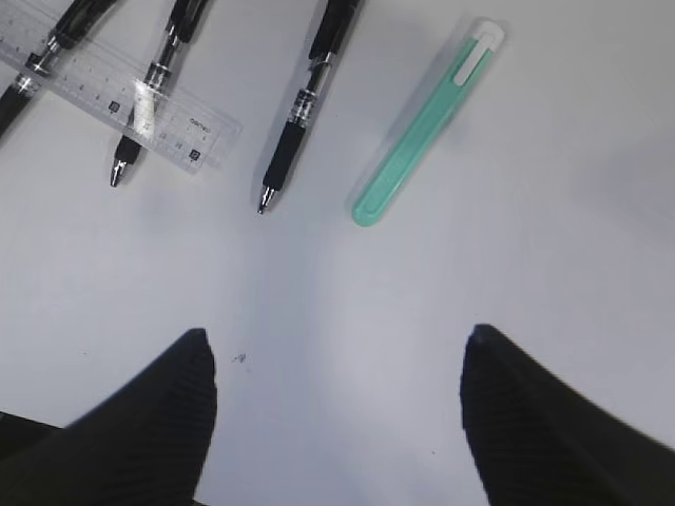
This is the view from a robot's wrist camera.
how far is point (100,37) from point (272,137) in real life
Report lengths in inches.
~4.3 in
Estimate the distance from the camera to point (100,37). Report lengths in inches.
~11.4 in
For this image, determine the depth of point (404,278). Report lengths in inches.
~11.8 in
